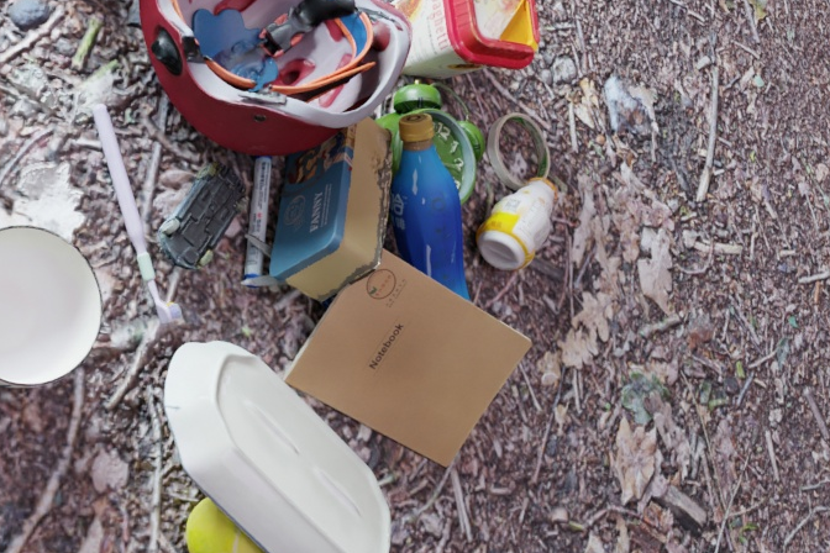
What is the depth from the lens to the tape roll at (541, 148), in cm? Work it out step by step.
Edge pixels: (499, 118), (526, 185)
Real size across the view ≈ 7.8 cm
Size in pixels = √((526 - 499)² + (185 - 118)²) = 72 px
Focal length ≈ 1130 px
Distance = focal length · real size / size in pixels = 1130 · 7.8 / 72 = 122.4 cm
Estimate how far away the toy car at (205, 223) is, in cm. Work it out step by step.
Edge pixels: (234, 173), (169, 263)
Real size across the view ≈ 9.4 cm
Size in pixels = √((234 - 169)² + (263 - 173)²) = 111 px
Distance = focal length · real size / size in pixels = 1130 · 9.4 / 111 = 95.7 cm
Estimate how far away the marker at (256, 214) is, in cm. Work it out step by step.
Edge pixels: (261, 156), (254, 287)
Real size across the view ≈ 11.7 cm
Size in pixels = √((261 - 254)² + (287 - 156)²) = 131 px
Distance = focal length · real size / size in pixels = 1130 · 11.7 / 131 = 100.9 cm
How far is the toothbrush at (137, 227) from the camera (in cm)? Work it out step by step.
Edge pixels: (93, 107), (173, 324)
Real size across the view ≈ 19.0 cm
Size in pixels = √((173 - 93)² + (324 - 107)²) = 231 px
Distance = focal length · real size / size in pixels = 1130 · 19.0 / 231 = 92.9 cm
